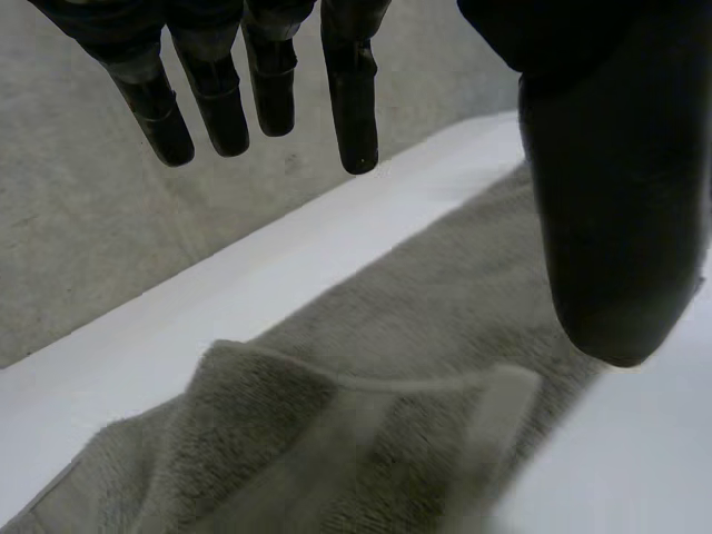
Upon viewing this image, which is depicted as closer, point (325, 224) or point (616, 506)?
point (616, 506)

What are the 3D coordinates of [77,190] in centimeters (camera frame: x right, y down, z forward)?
(-34.7, -9.9, 53.7)

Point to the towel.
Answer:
[367,423]

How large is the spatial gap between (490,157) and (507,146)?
4.6 cm

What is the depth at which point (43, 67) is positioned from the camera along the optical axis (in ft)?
1.649

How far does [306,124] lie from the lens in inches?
28.69

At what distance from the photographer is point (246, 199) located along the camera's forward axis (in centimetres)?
67.7

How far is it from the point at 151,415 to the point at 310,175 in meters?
0.529

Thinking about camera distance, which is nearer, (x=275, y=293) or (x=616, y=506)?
(x=616, y=506)

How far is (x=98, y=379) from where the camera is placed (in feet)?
1.262

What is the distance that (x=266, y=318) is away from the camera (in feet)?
1.234

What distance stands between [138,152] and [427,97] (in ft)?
1.907

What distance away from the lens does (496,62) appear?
1.031 m

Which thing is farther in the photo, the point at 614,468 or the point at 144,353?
the point at 144,353

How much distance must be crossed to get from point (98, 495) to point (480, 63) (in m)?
1.054

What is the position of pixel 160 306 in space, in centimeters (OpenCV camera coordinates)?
(-23.3, 4.2, 51.6)

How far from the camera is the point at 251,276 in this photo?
1.622 feet

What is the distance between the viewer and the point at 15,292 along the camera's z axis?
509 millimetres
